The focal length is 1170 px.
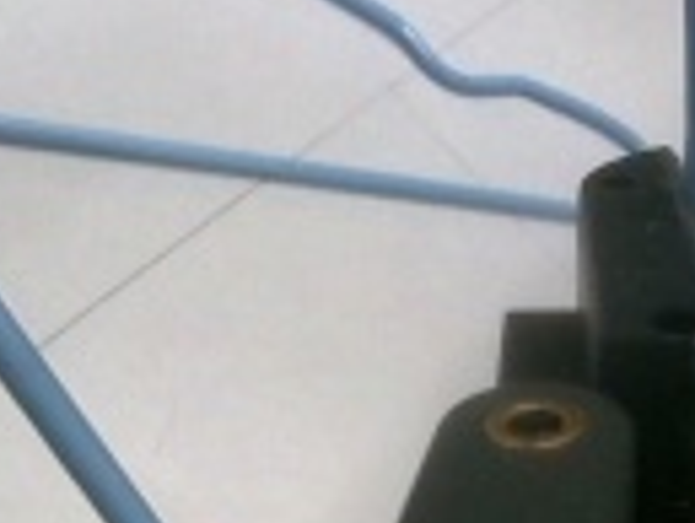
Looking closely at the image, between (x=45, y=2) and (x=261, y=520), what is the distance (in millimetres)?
125

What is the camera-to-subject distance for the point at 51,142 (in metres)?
0.266

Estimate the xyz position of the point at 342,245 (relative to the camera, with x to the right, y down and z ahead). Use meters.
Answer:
(0.000, -0.004, 0.282)

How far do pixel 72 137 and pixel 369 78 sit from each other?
0.252ft

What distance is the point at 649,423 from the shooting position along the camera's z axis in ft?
0.283

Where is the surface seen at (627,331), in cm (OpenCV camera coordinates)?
(2.1, 0.5, 8.7)

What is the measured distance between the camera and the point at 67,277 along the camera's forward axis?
0.255 meters

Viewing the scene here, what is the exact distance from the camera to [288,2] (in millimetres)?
310

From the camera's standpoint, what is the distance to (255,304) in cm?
26.6

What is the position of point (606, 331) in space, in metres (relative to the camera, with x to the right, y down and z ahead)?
(0.020, 0.005, 0.087)

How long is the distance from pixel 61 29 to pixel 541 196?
0.119 m

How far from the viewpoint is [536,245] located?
0.994 ft

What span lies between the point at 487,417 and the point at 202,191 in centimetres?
20.0

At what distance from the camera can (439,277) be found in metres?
0.287

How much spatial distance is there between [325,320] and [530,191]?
7.4 centimetres

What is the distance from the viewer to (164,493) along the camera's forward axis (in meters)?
0.240

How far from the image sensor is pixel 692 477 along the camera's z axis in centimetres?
8.6
